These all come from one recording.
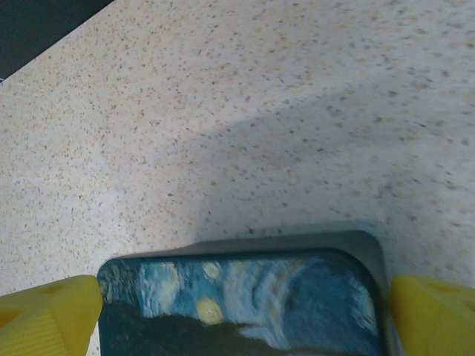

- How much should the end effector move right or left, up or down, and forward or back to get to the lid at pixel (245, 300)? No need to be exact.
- Right: 1 millimetre; down: 12 millimetres; forward: 6 millimetres.
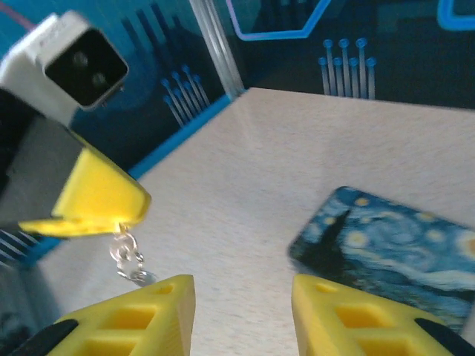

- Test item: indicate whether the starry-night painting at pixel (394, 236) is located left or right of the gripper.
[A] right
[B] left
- [A] right
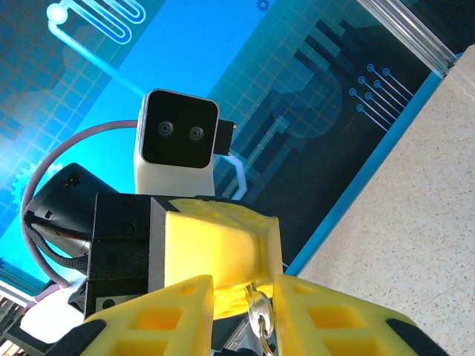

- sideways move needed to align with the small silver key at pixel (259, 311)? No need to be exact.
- Right: 5 millimetres.
